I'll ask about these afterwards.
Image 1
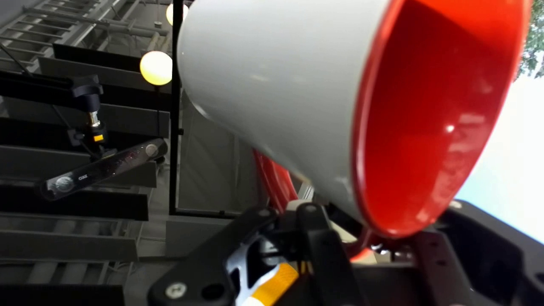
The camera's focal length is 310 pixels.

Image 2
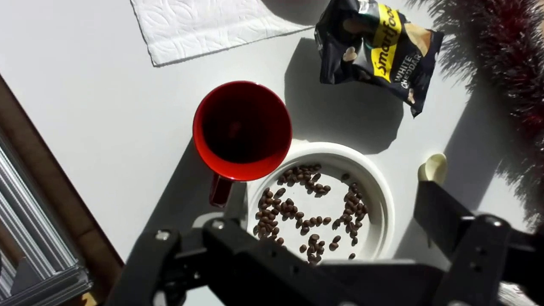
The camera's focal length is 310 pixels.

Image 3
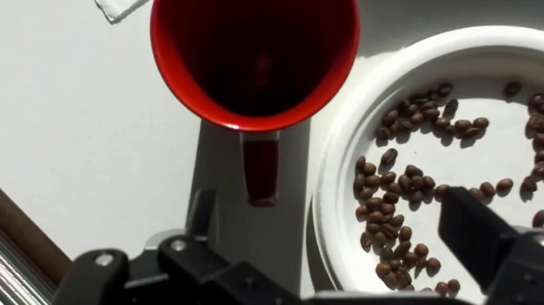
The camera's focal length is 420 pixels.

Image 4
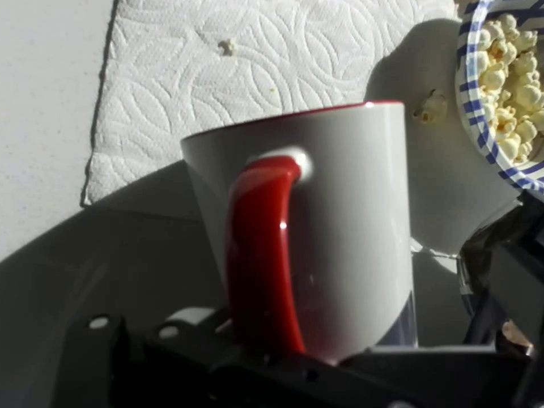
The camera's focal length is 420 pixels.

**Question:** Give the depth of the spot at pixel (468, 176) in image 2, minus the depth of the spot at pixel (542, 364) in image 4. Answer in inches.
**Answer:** 16 inches

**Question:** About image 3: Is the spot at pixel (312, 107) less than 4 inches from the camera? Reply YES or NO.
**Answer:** NO

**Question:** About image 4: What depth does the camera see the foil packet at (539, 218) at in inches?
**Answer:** 8 inches

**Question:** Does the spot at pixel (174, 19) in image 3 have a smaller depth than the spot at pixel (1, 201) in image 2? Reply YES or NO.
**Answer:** YES

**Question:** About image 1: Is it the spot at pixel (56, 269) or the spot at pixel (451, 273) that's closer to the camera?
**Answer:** The spot at pixel (451, 273)

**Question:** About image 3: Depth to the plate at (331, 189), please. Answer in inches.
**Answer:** 11 inches

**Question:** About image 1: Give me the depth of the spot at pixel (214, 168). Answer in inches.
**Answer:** 99 inches

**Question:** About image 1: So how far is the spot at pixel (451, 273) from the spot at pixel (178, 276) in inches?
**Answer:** 3 inches

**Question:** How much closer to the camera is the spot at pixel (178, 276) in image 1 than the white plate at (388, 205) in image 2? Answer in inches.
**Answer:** 14 inches

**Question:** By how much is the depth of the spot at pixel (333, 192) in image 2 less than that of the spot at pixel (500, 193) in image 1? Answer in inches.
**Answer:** 85 inches

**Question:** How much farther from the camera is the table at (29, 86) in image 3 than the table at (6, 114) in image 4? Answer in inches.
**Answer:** 4 inches

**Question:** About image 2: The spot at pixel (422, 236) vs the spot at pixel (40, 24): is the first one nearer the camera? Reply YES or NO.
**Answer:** NO

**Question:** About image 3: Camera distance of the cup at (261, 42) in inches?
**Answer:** 10 inches

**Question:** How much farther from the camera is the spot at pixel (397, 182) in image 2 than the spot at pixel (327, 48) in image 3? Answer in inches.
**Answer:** 10 inches

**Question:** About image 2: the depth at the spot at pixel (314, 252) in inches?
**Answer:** 17 inches

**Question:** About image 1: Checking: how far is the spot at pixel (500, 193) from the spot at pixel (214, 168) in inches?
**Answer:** 94 inches

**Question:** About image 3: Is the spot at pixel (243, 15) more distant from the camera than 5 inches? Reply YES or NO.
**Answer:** YES

